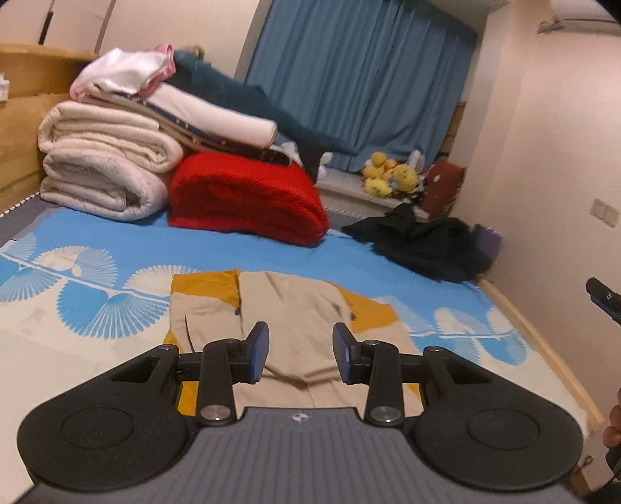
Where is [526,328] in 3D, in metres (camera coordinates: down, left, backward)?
(0.296, -0.930, -0.914)

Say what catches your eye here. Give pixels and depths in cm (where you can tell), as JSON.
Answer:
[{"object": "jacket", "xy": [287, 310], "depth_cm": 64.3}, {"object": "blue sheet", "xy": [117, 248], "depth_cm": 74.1}, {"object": "folded red blanket", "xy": [248, 202], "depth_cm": 97.8}, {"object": "blue curtain", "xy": [349, 78], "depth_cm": 191.4}, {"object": "wooden headboard", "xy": [23, 116]}]

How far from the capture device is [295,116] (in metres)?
2.015

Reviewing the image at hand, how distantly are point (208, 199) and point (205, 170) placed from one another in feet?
0.346

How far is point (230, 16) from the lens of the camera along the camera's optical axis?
106.1 cm

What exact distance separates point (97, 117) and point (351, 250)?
116.2 centimetres

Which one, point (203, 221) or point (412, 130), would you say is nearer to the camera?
point (203, 221)

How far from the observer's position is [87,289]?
56.1cm

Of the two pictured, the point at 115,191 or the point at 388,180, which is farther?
the point at 388,180

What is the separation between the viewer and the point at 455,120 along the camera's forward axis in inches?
80.83

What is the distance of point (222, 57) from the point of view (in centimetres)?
117.3

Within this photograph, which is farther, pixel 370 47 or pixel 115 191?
pixel 370 47

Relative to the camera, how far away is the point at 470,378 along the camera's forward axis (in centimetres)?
7.3

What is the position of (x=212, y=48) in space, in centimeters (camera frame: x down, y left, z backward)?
(-106.5, 45.6, -113.6)

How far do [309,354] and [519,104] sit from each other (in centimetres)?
209.1

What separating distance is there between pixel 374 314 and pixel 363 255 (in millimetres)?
434

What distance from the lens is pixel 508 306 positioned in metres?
1.035

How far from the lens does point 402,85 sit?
1977mm
